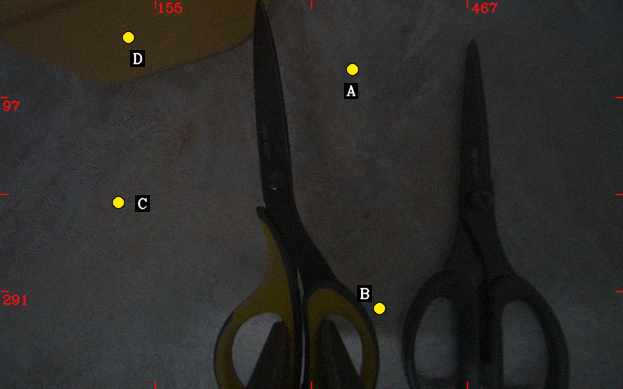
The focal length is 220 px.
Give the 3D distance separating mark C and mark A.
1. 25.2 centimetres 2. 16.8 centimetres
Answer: 2
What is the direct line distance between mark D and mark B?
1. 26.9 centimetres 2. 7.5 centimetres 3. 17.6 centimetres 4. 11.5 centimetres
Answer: 3
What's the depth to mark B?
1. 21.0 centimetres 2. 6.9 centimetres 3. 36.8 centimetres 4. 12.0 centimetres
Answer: 4
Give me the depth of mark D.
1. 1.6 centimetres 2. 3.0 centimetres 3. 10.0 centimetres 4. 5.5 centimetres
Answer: 3
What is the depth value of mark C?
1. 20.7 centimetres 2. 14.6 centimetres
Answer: 2
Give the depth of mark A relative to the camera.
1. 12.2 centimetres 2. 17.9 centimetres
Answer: 1
